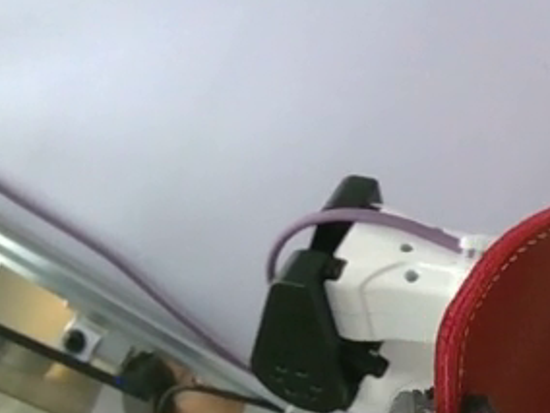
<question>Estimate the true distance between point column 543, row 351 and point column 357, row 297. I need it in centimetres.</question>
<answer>It's about 30 cm.</answer>
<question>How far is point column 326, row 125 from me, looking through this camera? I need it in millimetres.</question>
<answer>Depth: 809 mm.</answer>
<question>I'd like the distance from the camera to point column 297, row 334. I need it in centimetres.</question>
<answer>47 cm.</answer>
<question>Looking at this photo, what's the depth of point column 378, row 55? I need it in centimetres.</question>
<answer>About 78 cm.</answer>
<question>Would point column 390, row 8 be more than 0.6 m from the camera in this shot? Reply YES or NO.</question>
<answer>YES</answer>
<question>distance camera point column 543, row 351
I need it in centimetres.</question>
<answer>Close to 15 cm.</answer>
